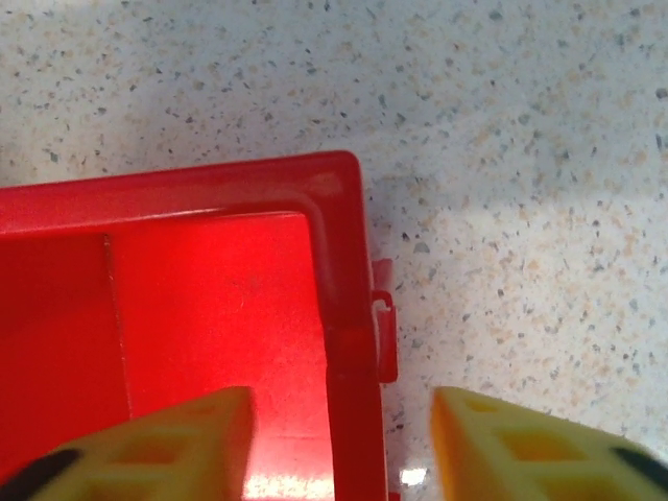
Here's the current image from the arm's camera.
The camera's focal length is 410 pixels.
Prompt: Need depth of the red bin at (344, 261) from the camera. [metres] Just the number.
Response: 0.072

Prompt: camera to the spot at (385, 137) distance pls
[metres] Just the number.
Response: 0.144

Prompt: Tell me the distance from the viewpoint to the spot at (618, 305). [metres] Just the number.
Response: 0.140

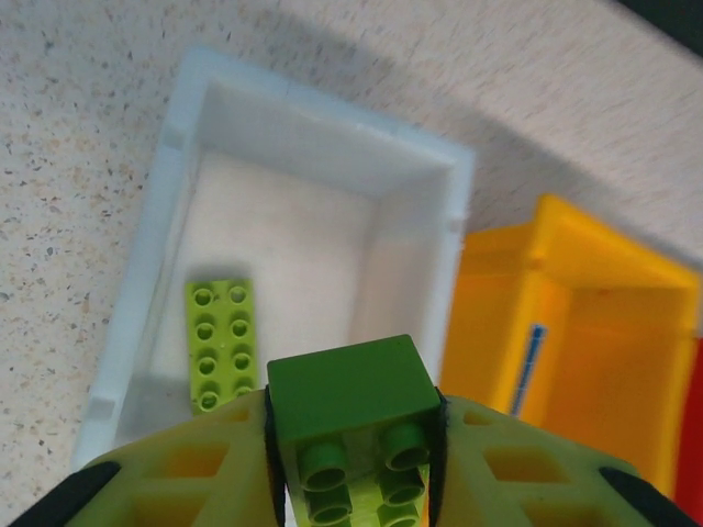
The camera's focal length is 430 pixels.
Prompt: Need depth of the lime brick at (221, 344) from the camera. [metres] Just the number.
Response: 0.204

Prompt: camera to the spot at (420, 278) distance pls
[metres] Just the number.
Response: 0.182

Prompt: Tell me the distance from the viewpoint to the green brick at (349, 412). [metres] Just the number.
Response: 0.079

